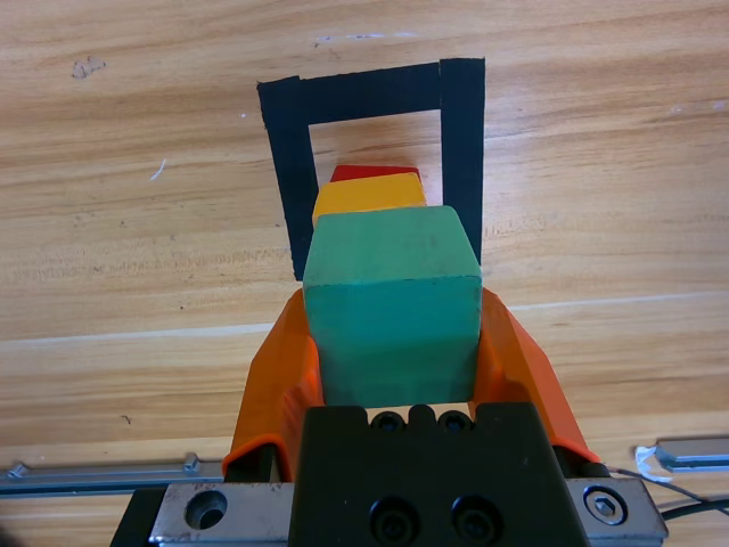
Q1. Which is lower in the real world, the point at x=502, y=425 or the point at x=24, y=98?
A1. point at x=24, y=98

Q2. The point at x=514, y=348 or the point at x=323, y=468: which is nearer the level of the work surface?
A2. point at x=514, y=348

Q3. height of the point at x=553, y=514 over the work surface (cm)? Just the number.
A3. 18.0

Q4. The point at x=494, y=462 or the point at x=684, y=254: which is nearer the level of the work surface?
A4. point at x=684, y=254

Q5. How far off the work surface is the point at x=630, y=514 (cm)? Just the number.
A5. 17.4

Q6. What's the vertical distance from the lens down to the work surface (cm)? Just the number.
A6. 22.0

